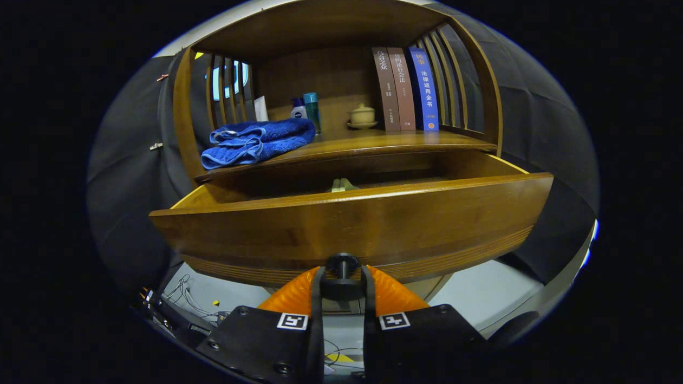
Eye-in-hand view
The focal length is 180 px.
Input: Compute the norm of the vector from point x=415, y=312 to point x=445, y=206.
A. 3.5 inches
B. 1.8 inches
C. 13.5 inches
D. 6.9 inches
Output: A
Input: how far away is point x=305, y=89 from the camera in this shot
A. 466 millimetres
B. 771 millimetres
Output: A
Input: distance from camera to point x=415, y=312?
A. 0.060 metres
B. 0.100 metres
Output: A
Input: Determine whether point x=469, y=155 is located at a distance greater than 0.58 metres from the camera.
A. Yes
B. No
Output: B
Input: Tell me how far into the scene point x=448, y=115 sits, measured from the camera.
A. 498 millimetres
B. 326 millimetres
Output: B
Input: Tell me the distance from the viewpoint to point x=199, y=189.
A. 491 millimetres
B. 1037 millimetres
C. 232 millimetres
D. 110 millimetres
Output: C
